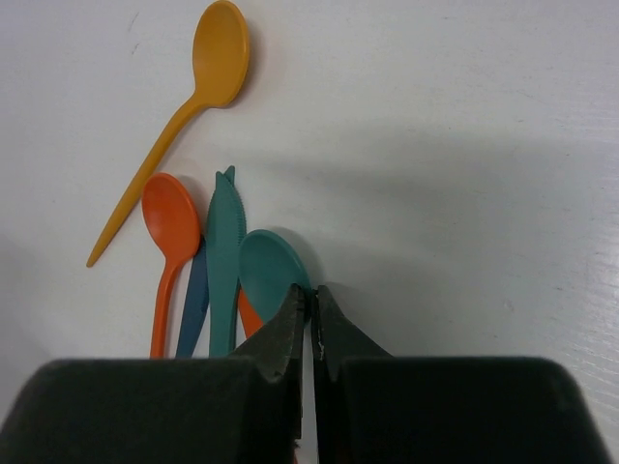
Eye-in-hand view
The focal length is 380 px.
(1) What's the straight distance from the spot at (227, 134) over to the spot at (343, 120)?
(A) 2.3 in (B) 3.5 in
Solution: A
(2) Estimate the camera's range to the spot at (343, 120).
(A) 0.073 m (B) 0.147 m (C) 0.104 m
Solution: B
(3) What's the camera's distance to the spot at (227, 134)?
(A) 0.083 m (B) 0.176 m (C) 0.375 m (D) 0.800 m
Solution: B
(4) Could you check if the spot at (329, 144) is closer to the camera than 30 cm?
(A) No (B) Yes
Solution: B
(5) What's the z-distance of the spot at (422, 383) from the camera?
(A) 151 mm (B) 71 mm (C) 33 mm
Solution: C
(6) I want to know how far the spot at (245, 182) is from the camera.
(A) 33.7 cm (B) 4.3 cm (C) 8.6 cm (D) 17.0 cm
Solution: D
